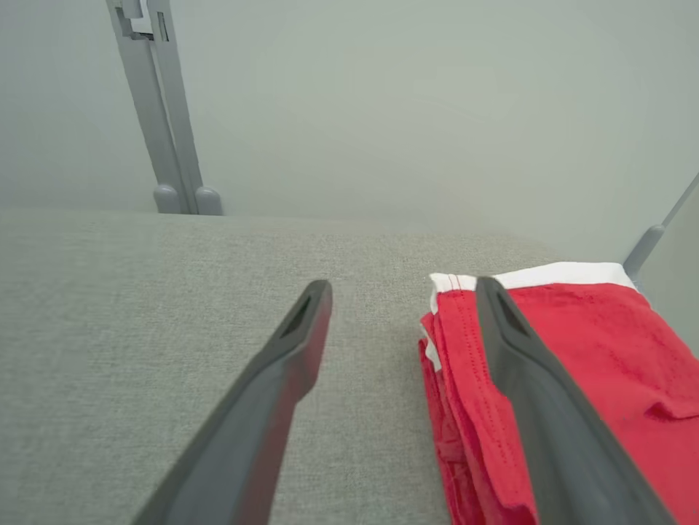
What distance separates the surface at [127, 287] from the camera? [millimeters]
approximately 288 millimeters
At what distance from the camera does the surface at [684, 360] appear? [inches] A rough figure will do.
approximately 7 inches
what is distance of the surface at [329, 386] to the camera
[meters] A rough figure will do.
approximately 0.24 meters
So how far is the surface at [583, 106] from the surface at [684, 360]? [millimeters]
approximately 539 millimeters
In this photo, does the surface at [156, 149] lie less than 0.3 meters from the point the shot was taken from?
nope
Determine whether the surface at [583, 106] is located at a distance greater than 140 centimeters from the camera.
nope
